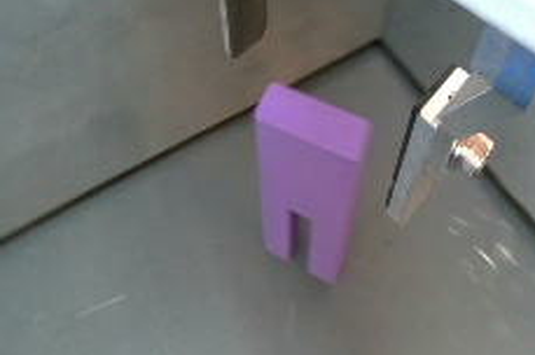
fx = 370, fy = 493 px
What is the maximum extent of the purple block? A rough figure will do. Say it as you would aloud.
Ten centimetres

